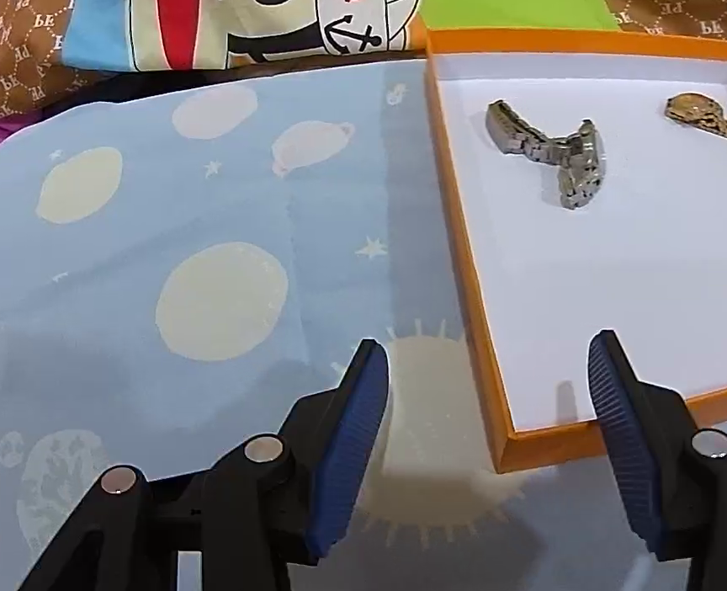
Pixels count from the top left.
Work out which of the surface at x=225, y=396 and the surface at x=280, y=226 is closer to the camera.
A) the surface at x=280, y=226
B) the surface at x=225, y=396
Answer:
B) the surface at x=225, y=396
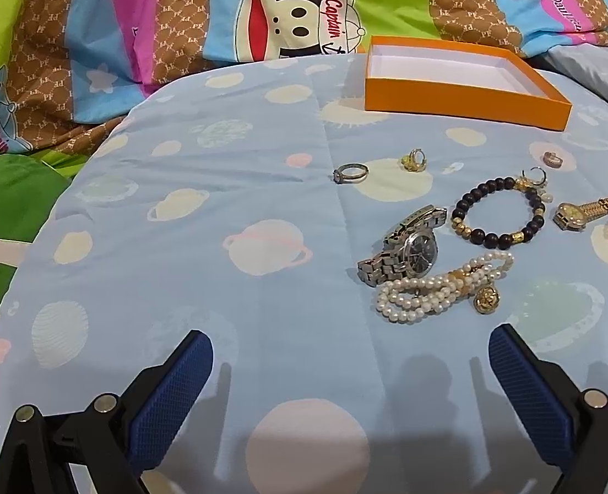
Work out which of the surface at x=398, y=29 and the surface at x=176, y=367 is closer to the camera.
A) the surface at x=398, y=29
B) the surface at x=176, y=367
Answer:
B) the surface at x=176, y=367
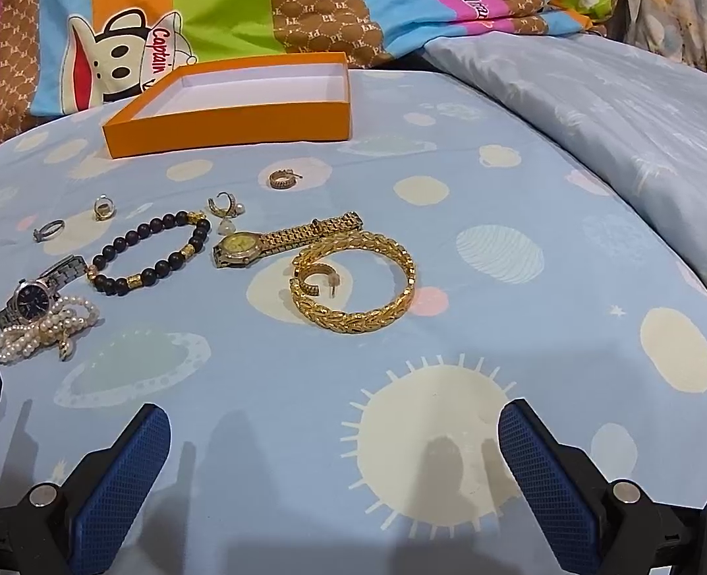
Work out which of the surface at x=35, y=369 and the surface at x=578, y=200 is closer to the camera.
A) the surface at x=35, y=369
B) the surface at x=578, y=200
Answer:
A) the surface at x=35, y=369
